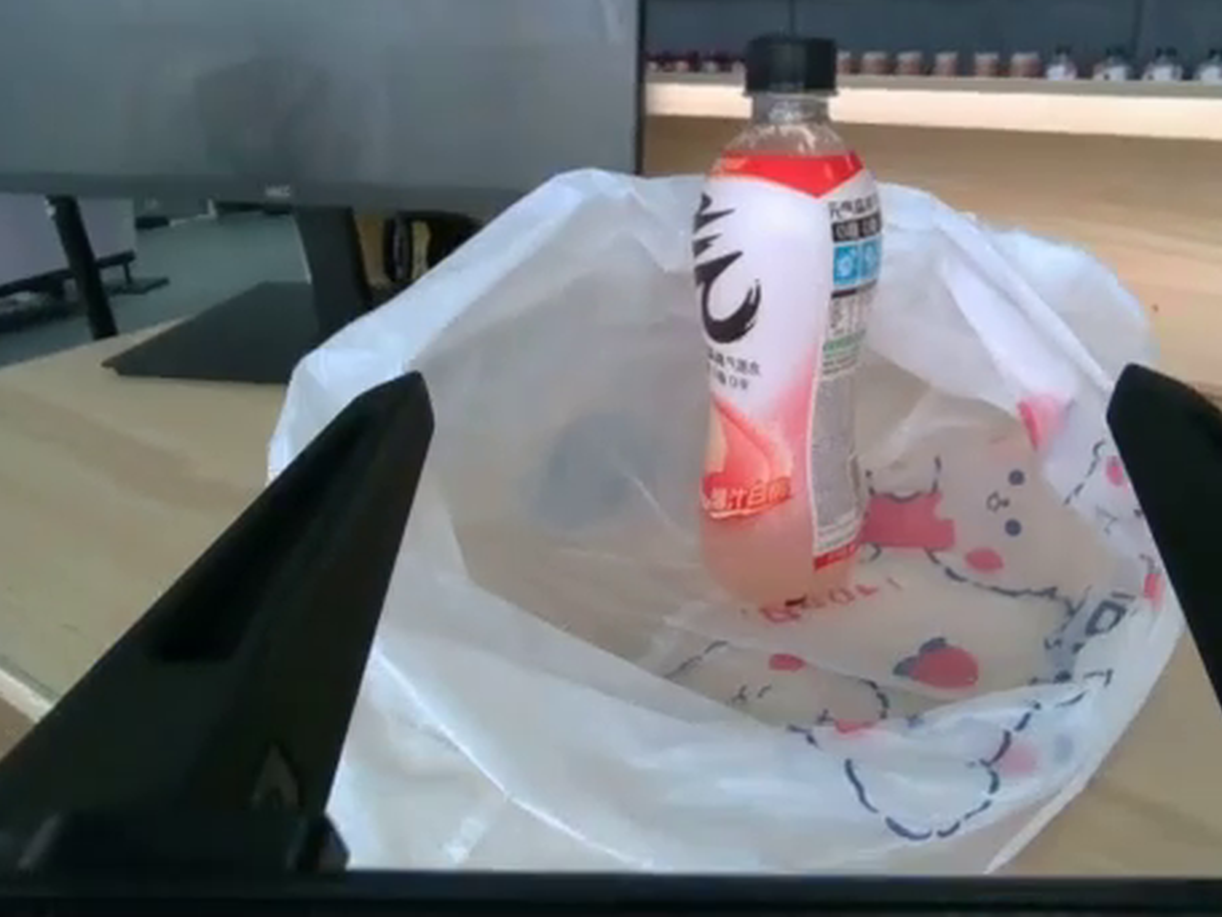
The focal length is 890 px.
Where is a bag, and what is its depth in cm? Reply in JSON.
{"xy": [612, 725], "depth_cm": 25.3}
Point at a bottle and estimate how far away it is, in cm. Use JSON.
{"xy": [789, 215], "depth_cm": 28.2}
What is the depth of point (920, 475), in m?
0.411
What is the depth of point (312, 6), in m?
0.554
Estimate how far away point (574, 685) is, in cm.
25.8
